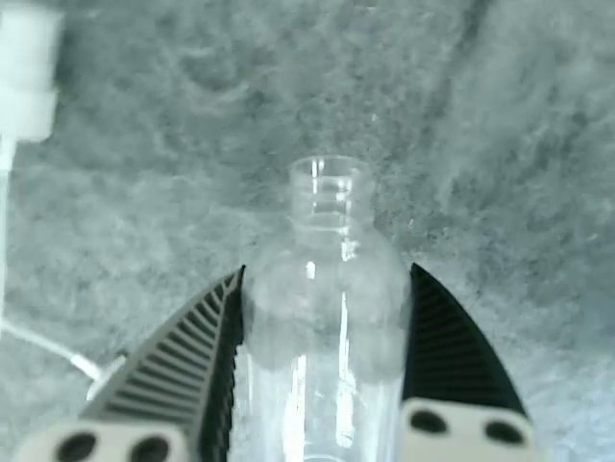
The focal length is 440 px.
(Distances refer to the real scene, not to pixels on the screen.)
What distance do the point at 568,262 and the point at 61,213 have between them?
18.5 cm

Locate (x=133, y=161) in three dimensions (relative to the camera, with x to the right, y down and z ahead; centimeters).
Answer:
(-5.1, -2.0, 13.3)

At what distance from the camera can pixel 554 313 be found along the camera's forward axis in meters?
0.183

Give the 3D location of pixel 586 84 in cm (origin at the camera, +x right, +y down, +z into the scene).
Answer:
(9.2, -4.6, 13.9)

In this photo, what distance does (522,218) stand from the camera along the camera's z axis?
0.160 m

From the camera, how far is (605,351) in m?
0.197

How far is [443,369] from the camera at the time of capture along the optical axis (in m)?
0.089

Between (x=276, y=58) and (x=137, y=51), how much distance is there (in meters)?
0.038

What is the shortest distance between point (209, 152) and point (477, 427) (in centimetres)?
10.2

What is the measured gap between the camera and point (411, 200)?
151mm

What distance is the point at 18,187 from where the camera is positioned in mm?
135

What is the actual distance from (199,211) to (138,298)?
0.139 feet

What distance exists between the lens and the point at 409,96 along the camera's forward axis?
134 millimetres

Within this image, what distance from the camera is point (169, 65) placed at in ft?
0.403

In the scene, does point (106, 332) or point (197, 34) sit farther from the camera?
point (106, 332)

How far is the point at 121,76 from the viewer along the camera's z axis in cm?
12.3

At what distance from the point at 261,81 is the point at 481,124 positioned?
72mm

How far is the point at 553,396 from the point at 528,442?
171mm

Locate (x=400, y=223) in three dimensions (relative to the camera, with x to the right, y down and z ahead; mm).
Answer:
(36, -1, 155)
